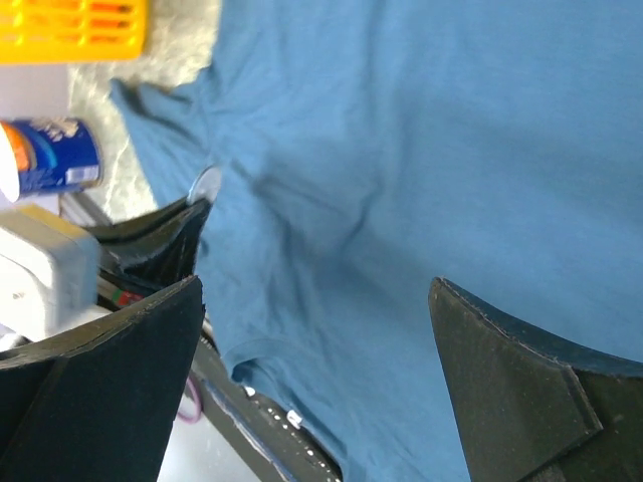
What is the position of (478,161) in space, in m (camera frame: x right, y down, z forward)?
(0.089, -0.046, 0.233)

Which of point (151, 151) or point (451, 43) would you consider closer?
point (451, 43)

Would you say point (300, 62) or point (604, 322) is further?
point (300, 62)

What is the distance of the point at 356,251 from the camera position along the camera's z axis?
12.01 inches

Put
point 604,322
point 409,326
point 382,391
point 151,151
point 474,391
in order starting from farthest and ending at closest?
1. point 151,151
2. point 382,391
3. point 409,326
4. point 604,322
5. point 474,391

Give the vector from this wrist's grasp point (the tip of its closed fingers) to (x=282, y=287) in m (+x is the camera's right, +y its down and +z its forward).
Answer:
(-0.038, 0.027, 0.217)

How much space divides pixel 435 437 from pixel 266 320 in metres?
0.182

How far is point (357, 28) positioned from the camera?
262 millimetres

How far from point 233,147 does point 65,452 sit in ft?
1.048

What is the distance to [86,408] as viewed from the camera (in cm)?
8.0

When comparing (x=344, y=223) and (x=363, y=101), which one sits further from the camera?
(x=344, y=223)

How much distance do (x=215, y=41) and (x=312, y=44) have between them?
11.3 cm

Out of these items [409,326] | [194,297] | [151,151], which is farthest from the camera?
[151,151]

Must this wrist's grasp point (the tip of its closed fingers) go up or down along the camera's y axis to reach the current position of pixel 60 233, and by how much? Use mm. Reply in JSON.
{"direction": "up", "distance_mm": 21}

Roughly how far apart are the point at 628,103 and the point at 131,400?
234 millimetres

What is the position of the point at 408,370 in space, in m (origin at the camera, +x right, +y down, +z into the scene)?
(0.061, 0.101, 0.303)

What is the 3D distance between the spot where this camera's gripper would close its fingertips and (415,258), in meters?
0.142

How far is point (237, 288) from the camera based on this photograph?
1.346ft

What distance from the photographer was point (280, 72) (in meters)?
0.312

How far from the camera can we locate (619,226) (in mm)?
198

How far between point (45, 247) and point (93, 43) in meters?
0.318

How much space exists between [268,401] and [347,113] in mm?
322

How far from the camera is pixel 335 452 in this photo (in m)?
0.378

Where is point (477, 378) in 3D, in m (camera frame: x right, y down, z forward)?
(0.039, 0.036, 0.103)

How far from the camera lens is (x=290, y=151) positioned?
1.064ft

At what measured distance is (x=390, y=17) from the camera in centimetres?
24.6

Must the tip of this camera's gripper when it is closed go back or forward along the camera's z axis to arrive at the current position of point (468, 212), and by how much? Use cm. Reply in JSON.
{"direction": "forward", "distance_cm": 9.5}
